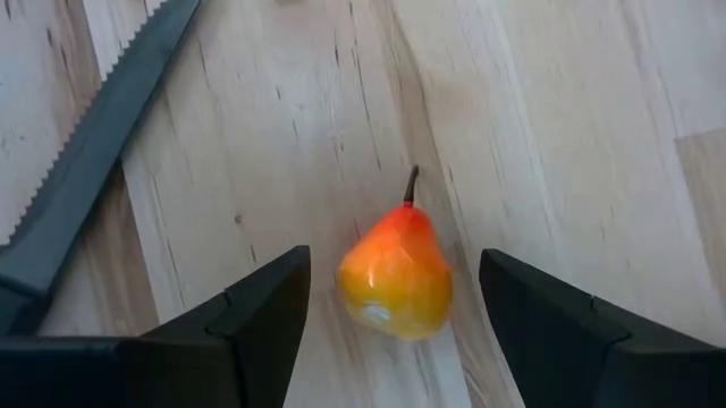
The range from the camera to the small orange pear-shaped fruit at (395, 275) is 4 inches.
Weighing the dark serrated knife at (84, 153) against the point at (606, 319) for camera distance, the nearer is the point at (606, 319).
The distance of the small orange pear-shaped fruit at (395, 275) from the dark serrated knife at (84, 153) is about 4 inches.
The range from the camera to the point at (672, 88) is 5 inches.
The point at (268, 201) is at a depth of 5 inches.
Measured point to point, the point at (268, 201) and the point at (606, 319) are 4 inches apart.
